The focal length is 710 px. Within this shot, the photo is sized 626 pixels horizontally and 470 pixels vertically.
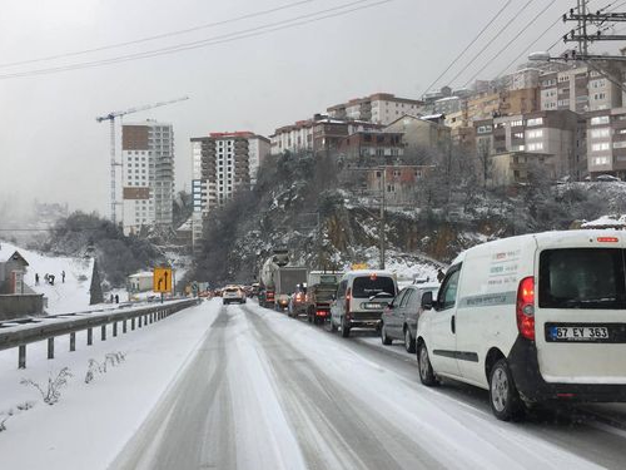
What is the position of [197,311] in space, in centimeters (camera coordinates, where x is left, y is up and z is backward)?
(757, -500, -4635)

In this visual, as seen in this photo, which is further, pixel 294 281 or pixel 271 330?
pixel 294 281

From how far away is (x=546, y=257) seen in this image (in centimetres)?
766

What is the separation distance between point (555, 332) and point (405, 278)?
63.2 m

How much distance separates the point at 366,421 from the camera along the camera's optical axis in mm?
8098

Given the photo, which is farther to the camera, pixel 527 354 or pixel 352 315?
pixel 352 315

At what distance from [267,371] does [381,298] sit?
9269 mm

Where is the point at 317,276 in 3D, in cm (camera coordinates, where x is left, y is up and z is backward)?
(-23, -213, -3647)

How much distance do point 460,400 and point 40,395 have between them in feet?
19.0

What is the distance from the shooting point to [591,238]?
7726mm

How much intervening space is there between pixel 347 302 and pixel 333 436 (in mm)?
14462

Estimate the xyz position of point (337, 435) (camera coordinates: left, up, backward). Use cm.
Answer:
(-25, -208, -735)

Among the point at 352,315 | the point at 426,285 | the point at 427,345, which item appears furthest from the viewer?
the point at 352,315

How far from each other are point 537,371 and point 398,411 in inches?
77.0

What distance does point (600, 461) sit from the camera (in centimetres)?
618

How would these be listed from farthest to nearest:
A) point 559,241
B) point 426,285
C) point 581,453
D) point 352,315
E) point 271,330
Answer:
point 271,330
point 352,315
point 426,285
point 559,241
point 581,453

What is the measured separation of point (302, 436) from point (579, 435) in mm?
2865

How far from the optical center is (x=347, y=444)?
6947mm

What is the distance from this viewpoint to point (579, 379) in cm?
743

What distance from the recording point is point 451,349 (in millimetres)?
9755

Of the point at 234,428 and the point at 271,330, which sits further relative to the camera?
the point at 271,330

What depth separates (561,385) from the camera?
292 inches

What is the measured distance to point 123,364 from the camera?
14224mm
